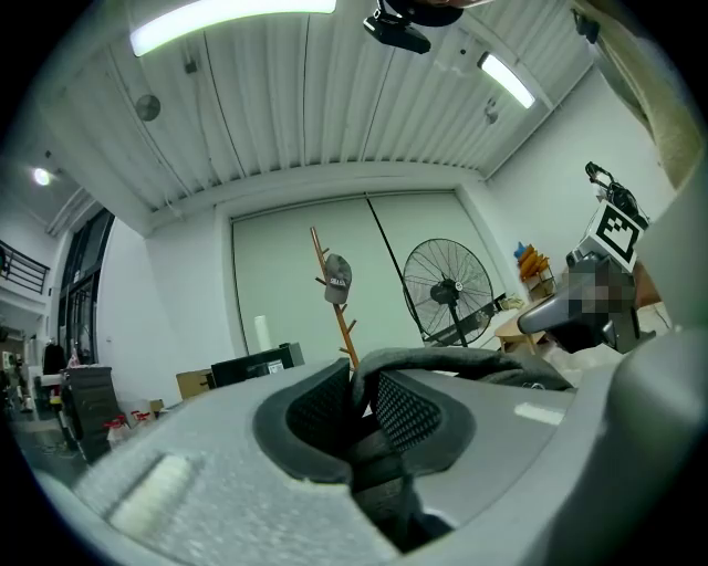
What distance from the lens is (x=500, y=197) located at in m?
2.44

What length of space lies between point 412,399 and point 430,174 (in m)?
2.98

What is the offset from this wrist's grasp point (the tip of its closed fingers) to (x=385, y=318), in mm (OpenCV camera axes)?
(293, 366, 1568)

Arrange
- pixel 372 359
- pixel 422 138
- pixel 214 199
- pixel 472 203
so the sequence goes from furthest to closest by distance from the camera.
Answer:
pixel 472 203 > pixel 422 138 > pixel 214 199 > pixel 372 359

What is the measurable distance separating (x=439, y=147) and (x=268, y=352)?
314.2 cm

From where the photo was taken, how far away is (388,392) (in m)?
0.08

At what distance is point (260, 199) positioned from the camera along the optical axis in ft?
5.50

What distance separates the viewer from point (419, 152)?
79.61 inches

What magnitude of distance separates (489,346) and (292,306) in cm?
222.1

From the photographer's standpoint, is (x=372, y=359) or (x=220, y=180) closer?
(x=372, y=359)

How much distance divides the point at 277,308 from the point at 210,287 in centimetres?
67.5

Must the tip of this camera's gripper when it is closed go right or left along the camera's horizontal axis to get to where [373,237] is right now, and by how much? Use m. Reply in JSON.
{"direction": "right", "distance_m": 0.197}

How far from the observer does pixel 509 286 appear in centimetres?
203.8

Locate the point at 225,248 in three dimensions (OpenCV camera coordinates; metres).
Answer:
(-1.374, -0.318, 1.467)

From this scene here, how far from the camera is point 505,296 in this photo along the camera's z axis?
209.4 cm

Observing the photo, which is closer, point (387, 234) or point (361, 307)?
point (361, 307)

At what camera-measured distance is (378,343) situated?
1585 mm

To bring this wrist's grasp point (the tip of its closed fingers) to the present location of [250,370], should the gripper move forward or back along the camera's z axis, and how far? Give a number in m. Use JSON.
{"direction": "forward", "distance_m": 0.491}

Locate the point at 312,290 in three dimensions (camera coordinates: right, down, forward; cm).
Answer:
(-44.4, 11.8, 165.0)

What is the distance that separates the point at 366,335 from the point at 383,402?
5.194ft

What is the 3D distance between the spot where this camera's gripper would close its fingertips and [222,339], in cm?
163.2

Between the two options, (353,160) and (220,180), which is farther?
(353,160)

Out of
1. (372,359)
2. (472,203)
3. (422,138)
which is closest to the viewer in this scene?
(372,359)

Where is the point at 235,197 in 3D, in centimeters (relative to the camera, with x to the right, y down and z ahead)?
(-137.9, -92.6, 153.8)

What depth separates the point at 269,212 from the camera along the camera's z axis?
1841 millimetres

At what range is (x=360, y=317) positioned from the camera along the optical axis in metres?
1.64

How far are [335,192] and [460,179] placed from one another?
7.371 ft
